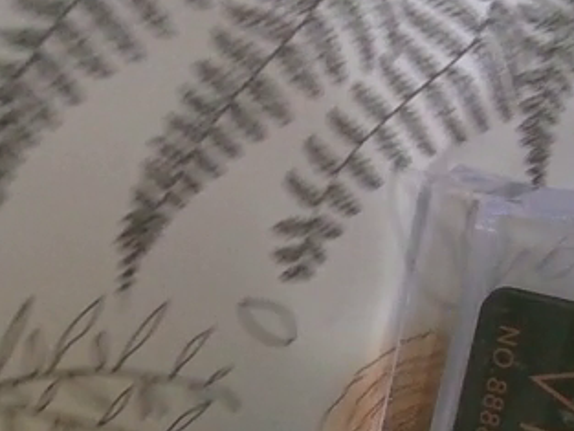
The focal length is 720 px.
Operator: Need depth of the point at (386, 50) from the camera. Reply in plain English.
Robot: Estimated at 0.099 m.
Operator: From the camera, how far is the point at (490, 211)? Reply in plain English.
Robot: 0.111 m.
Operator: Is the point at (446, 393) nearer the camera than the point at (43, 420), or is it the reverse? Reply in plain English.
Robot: The point at (43, 420), by the look of it.
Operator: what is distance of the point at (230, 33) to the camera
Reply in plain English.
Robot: The point at (230, 33) sits about 0.088 m away.
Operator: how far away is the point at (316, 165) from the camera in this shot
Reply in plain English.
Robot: Close to 0.096 m.
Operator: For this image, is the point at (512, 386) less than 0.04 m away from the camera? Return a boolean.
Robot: false
